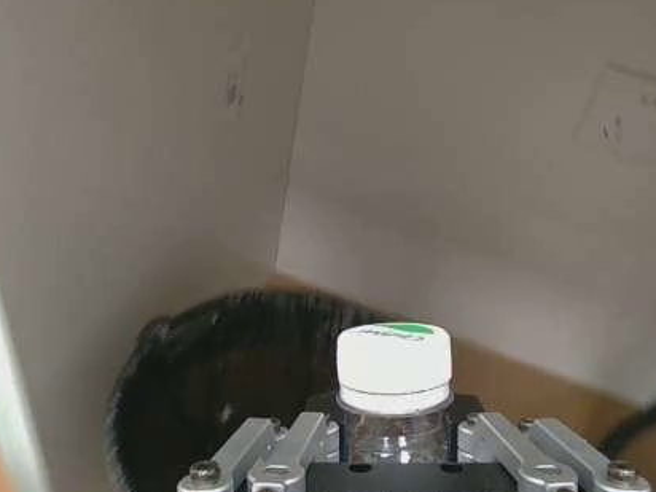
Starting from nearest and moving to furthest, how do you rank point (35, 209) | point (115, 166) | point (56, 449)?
point (35, 209) → point (115, 166) → point (56, 449)

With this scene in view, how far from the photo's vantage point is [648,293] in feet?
2.47

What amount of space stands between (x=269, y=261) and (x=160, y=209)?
1.296 ft

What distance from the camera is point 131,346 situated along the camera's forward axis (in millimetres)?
536

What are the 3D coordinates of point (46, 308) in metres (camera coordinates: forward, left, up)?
(0.397, 0.175, -0.039)

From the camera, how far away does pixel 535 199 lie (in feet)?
2.40

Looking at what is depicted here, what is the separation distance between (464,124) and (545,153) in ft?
0.32

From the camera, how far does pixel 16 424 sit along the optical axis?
0.42 m

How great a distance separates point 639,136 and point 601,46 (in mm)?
107

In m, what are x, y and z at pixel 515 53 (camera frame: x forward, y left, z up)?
(0.650, -0.196, 0.202)

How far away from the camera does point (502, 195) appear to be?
744mm

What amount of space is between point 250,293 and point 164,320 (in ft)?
0.24

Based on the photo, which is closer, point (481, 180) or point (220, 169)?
point (220, 169)

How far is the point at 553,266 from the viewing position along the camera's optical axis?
0.78m

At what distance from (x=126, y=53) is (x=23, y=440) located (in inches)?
10.69

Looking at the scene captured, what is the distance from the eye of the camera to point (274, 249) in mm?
894

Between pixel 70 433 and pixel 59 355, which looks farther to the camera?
pixel 70 433

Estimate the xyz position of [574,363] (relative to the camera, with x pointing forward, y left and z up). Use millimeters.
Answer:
(852, -345, -165)

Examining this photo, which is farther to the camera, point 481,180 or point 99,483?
point 481,180

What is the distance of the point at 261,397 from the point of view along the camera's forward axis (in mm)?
547

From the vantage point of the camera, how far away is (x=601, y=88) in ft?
2.10

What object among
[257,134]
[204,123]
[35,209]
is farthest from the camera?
[257,134]

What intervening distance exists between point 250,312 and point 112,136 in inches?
7.14
